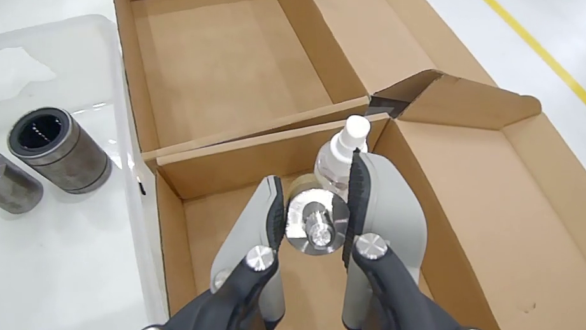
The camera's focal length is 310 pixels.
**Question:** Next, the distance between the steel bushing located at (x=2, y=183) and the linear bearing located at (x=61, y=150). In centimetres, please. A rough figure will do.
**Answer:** Roughly 6 cm.

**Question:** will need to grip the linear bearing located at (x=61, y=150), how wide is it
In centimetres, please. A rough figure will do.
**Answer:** Roughly 5 cm.

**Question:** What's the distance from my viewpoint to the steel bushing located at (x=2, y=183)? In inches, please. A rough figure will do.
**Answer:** Roughly 10 in.

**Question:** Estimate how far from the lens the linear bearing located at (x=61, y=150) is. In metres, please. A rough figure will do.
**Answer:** Roughly 0.24 m.

